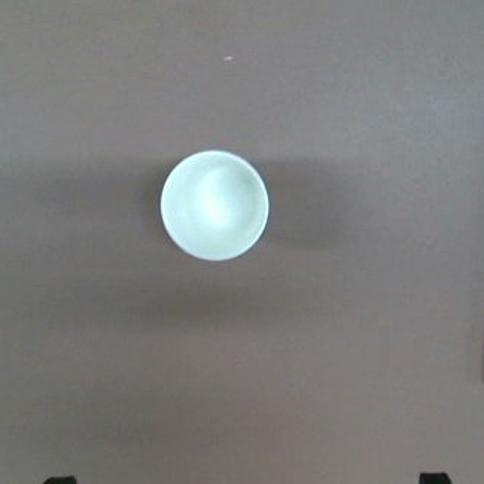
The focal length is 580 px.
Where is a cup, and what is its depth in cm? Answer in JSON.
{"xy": [215, 200], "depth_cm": 44.5}
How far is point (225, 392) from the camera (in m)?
0.52
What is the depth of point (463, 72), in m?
0.46
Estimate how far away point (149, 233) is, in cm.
49.3
